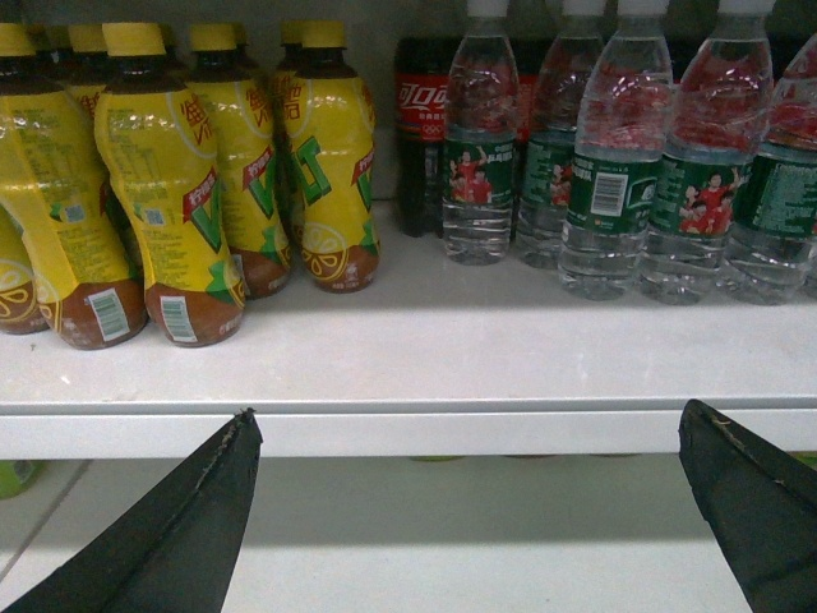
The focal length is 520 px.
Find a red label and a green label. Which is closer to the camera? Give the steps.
Red label: pixel (421, 92), depth: about 46.3 cm
Green label: pixel (610, 194), depth: about 37.8 cm
Compare the depths: 37.8 < 46.3
Closer to the camera: green label
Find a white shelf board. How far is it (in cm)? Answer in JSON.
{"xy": [447, 358], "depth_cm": 35.9}
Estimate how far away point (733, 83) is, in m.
0.338
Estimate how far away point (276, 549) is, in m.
0.510
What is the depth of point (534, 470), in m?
0.597
